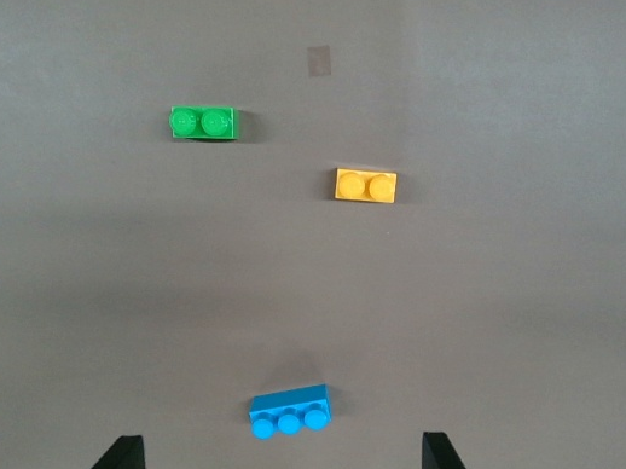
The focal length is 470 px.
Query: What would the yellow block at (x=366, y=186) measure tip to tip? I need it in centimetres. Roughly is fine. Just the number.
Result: 6
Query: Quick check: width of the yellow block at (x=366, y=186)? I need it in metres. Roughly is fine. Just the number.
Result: 0.03
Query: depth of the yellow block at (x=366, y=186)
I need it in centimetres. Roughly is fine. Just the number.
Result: 49
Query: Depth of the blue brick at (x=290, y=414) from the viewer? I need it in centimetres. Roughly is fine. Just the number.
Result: 55
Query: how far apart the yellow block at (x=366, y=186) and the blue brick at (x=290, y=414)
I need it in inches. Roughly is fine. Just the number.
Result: 11
